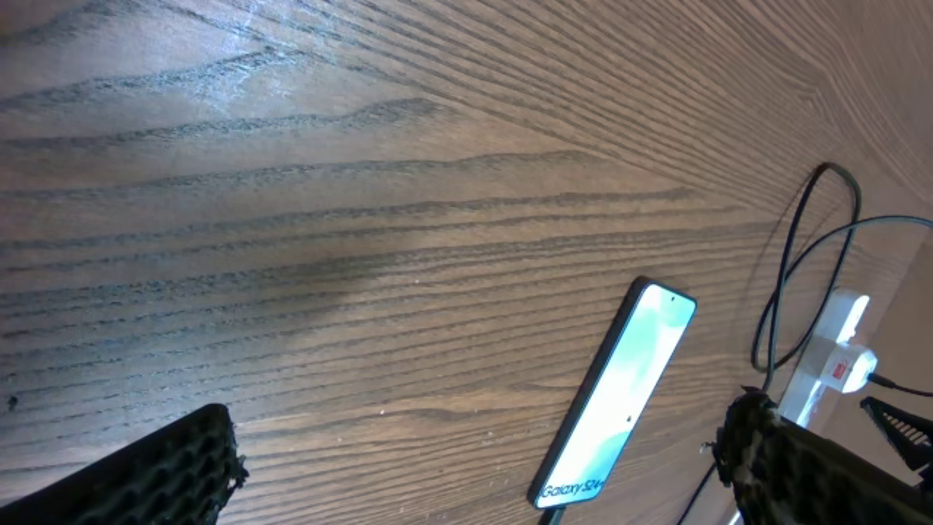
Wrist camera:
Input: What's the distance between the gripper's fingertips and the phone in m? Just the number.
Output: 0.219
